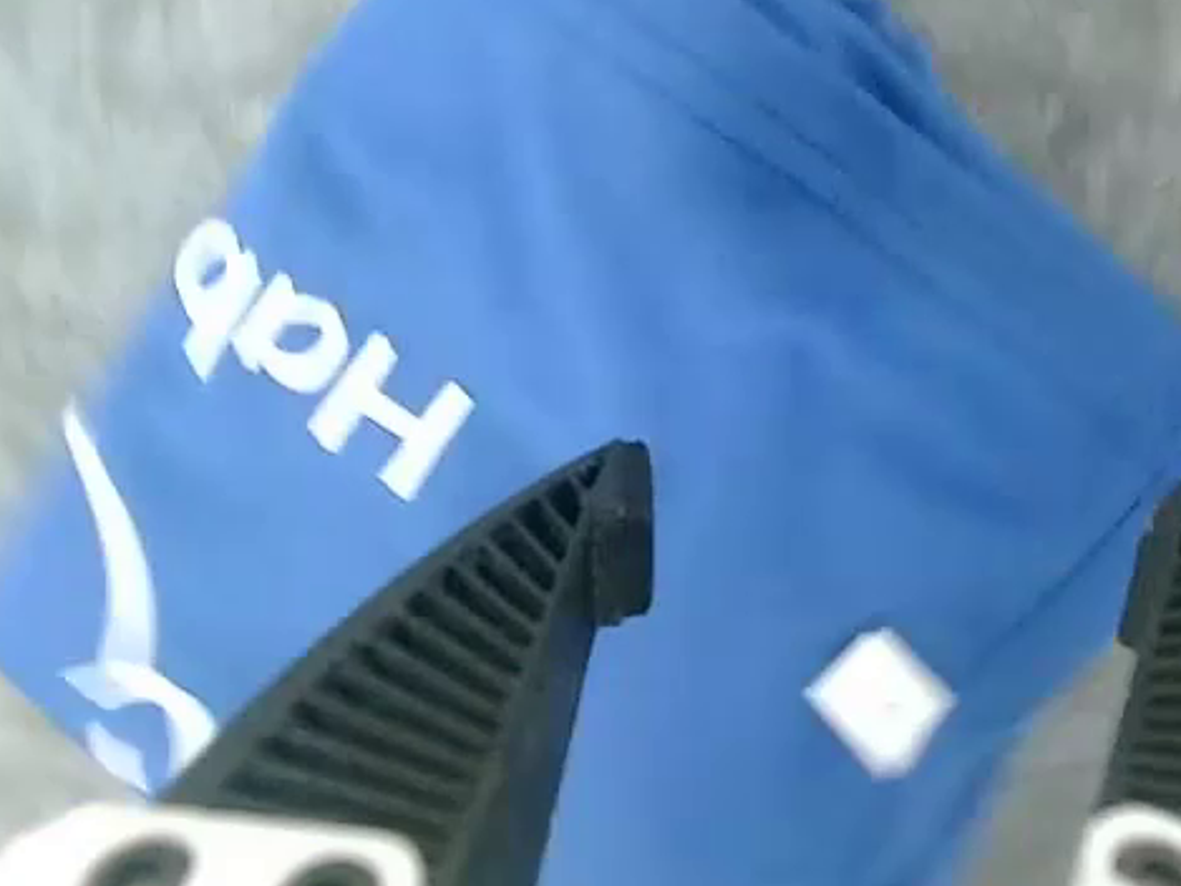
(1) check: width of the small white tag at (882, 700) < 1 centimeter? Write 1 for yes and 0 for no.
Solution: 0
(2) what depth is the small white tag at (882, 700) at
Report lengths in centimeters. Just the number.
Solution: 18.4
